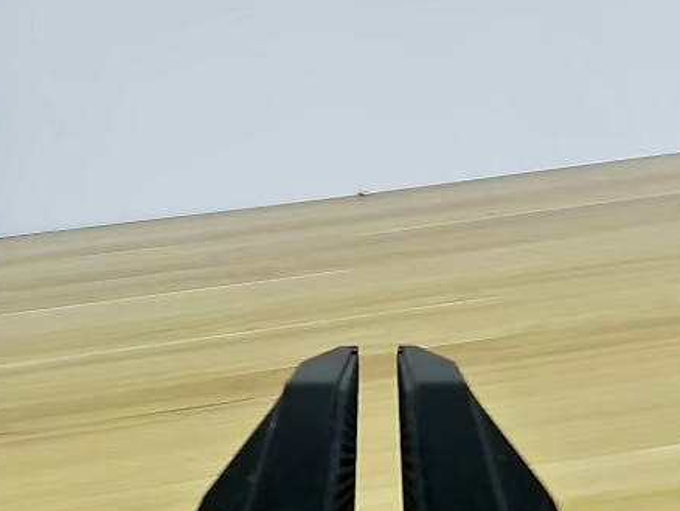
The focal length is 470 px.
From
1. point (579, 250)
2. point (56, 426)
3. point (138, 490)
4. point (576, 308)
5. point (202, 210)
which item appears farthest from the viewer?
point (202, 210)

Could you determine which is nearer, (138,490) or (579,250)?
(138,490)

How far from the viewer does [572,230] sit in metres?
0.52

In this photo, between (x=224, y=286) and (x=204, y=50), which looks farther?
(x=204, y=50)

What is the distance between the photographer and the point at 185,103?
70.7 cm

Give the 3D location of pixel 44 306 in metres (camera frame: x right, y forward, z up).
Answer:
(-0.287, 0.469, -0.051)

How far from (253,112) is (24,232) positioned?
0.41 m

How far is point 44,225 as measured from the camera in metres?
0.76

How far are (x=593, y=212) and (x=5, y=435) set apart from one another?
2.003ft

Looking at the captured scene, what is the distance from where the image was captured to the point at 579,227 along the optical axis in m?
0.53

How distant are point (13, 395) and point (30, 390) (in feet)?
0.03

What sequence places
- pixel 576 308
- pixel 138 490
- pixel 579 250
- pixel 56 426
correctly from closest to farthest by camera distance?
pixel 138 490
pixel 56 426
pixel 576 308
pixel 579 250

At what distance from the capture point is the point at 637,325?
1.071 ft

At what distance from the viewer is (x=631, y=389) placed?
10.30 inches

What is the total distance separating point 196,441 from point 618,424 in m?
0.23

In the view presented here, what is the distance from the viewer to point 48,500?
0.23 m

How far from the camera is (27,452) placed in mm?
270

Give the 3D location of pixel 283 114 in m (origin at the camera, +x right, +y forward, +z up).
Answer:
(-0.082, 0.721, 0.203)

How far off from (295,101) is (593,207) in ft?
1.42

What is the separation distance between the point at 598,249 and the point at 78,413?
0.47 m

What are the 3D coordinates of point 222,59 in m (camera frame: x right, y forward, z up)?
(-0.159, 0.689, 0.264)

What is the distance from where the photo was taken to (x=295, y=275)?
1.581ft

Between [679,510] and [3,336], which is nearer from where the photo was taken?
[679,510]
